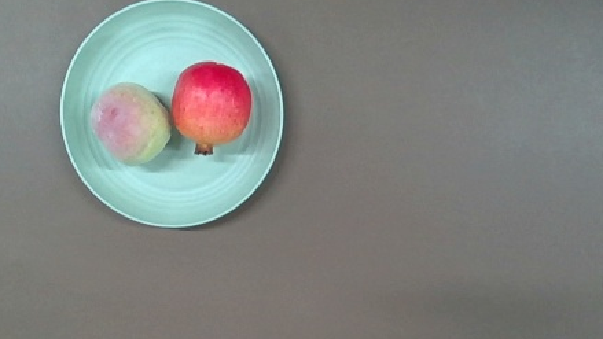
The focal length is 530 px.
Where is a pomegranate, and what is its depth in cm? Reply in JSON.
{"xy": [213, 94], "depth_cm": 47.6}
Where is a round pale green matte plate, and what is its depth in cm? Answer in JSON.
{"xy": [143, 45], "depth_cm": 54.1}
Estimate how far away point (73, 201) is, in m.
0.576
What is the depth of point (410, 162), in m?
0.537
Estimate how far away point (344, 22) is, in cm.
52.4
